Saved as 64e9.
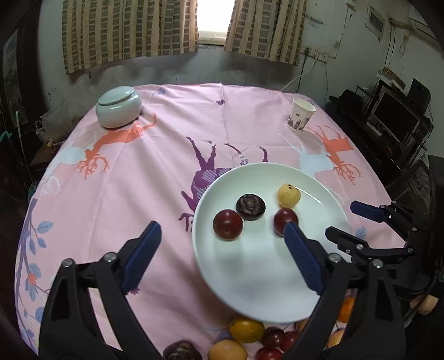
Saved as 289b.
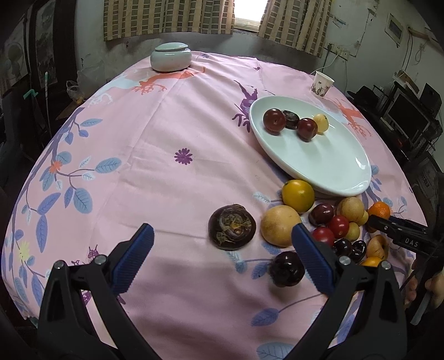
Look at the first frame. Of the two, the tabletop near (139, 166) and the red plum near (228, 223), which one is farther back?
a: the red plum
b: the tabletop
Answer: b
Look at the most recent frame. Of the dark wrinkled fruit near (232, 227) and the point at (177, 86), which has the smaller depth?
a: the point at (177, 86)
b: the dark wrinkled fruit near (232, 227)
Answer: b
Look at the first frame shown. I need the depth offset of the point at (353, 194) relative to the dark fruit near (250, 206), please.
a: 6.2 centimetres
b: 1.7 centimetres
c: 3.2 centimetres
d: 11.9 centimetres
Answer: a
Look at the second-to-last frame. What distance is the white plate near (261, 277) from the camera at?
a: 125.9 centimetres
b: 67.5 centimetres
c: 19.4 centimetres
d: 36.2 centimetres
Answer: c
